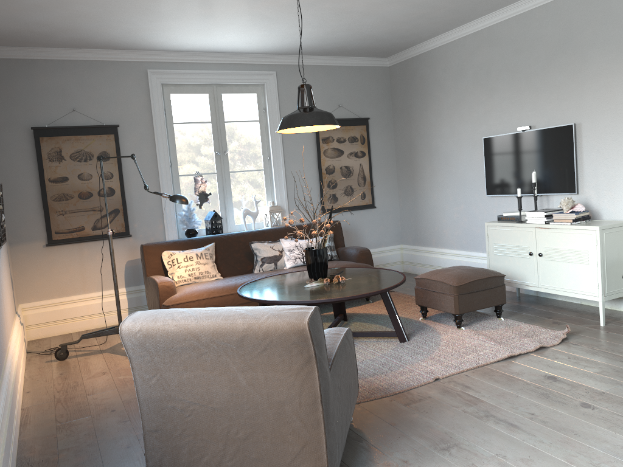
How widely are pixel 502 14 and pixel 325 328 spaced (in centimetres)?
340

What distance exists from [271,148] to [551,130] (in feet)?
9.67

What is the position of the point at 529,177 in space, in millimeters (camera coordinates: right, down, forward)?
(2055, -491, 5082)

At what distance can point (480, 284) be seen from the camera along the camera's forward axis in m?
4.24

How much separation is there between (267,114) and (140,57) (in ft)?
4.84

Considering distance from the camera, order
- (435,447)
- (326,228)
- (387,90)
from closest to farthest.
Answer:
(435,447), (326,228), (387,90)

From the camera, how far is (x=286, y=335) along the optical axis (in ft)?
6.40

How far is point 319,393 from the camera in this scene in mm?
2022

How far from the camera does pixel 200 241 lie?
528 cm

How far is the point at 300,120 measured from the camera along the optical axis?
388 centimetres

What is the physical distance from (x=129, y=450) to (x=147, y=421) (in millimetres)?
621

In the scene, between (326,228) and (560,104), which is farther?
(560,104)

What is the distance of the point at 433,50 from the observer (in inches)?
241

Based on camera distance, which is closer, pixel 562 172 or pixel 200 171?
pixel 562 172

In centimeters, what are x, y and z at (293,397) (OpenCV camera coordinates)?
(-7, 63, 204)

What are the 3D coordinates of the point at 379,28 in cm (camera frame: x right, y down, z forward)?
(69, -202, 542)

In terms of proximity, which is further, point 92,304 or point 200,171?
point 200,171

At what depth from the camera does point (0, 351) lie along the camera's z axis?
3.09 metres

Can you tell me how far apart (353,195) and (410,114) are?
121 cm

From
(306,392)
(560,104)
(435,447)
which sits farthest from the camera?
(560,104)

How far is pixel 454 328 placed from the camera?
14.0 feet

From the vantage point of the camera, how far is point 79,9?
415 cm

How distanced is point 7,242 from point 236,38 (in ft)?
9.37
